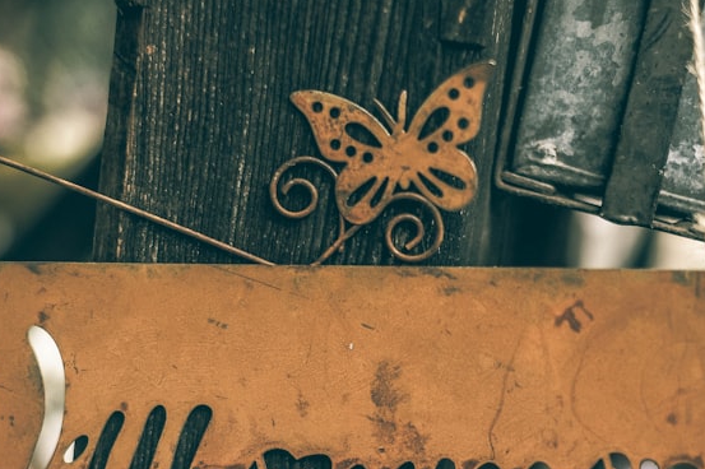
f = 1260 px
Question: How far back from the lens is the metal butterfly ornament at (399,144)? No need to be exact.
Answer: 14 inches

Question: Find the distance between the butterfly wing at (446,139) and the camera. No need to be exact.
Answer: 14 inches

